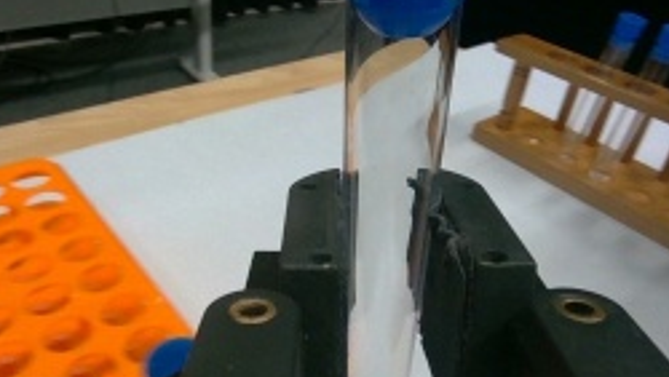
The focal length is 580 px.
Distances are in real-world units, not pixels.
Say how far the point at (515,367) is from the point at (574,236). roughly 33.8 cm
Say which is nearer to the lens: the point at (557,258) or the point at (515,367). The point at (515,367), by the look of it.
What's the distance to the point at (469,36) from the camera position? Depth: 139.1 cm.
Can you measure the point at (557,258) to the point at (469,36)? roughly 111.8 cm
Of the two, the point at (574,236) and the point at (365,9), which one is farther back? The point at (574,236) lies farther out.
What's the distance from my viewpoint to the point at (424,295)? It's 9.0 cm away.
